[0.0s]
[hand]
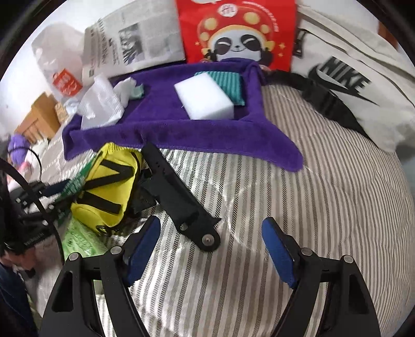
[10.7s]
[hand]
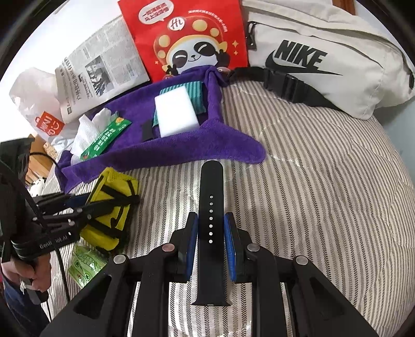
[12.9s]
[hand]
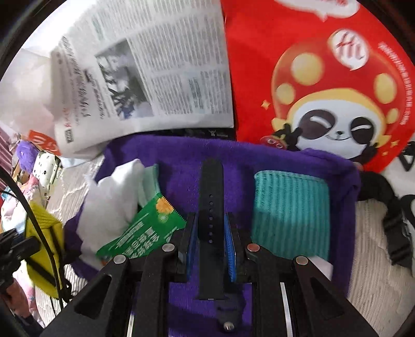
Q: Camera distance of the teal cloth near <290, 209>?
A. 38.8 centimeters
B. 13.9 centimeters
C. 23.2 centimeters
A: B
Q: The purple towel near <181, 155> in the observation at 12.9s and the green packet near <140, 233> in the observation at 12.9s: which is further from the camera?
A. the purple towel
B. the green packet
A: A
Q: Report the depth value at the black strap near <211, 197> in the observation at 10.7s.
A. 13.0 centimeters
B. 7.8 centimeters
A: A
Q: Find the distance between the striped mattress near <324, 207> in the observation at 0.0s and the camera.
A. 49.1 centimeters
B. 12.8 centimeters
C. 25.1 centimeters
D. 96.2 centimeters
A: B
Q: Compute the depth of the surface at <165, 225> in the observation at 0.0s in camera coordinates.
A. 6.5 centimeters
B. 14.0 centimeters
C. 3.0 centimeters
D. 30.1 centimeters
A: B
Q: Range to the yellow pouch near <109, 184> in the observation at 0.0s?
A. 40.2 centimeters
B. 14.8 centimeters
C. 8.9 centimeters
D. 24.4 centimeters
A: B
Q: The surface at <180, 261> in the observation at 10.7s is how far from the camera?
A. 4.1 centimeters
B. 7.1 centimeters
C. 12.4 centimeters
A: B
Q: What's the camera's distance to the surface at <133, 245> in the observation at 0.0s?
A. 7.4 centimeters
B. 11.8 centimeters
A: A
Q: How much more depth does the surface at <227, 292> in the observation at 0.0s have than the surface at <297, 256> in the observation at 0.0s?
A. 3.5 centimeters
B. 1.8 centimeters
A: A
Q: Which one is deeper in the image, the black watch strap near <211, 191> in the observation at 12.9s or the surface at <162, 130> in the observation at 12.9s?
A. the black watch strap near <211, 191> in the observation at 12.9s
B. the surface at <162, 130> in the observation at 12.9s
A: B
